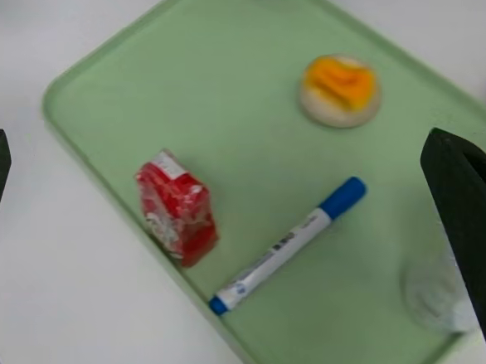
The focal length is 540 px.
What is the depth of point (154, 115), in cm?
48.0
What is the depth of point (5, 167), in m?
0.116
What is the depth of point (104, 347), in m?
0.395
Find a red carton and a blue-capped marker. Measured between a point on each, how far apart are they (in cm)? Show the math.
Red carton: pixel (176, 198), depth ≈ 33.5 cm
Blue-capped marker: pixel (349, 192), depth ≈ 40.0 cm
Difference in the image plane ≈ 13.0 cm
Depth difference = 40.0 - 33.5 = 6.5 cm
Straight-line distance = √(difference in the image plane² + depth difference²) = √(13.0² + 6.5²) = 14.5 cm
